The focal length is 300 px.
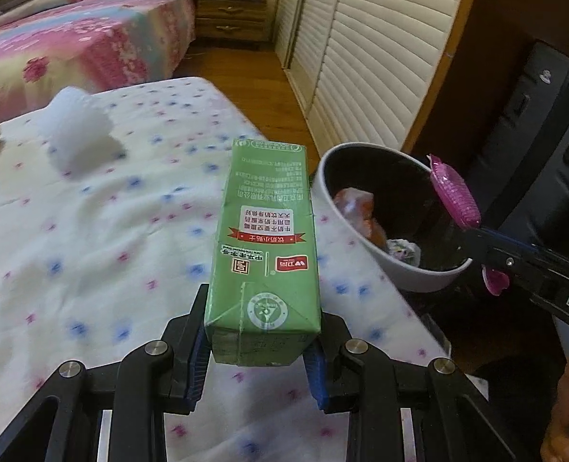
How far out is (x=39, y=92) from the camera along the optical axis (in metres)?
0.38

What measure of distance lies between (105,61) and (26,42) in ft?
0.83

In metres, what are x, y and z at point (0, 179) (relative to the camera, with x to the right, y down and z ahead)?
(-0.252, -0.044, 0.175)

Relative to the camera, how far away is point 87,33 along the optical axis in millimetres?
483

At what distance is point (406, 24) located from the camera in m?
0.52

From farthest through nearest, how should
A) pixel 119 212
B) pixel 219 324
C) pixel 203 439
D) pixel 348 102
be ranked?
pixel 348 102 → pixel 119 212 → pixel 203 439 → pixel 219 324

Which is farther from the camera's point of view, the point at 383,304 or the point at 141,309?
the point at 383,304

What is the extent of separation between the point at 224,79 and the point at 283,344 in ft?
5.52

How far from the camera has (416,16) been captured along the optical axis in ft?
1.56

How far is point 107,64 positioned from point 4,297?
25.62 inches

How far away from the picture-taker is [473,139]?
0.55 meters

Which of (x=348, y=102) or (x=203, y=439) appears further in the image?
(x=348, y=102)

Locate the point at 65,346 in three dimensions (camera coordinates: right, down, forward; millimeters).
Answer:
(-113, 63, 118)

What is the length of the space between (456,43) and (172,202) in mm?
516

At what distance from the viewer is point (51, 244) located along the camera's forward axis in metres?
0.15

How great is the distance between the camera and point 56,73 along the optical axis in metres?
0.39

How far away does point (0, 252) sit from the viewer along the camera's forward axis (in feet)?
0.45

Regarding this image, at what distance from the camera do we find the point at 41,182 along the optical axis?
18.4 centimetres

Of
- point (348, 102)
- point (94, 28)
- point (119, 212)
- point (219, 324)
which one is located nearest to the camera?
point (219, 324)

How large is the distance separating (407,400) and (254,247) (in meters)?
0.06

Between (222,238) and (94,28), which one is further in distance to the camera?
(94,28)

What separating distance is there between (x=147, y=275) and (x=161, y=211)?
5.2 centimetres

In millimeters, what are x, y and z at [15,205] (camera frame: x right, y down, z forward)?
(-209, -18, 163)
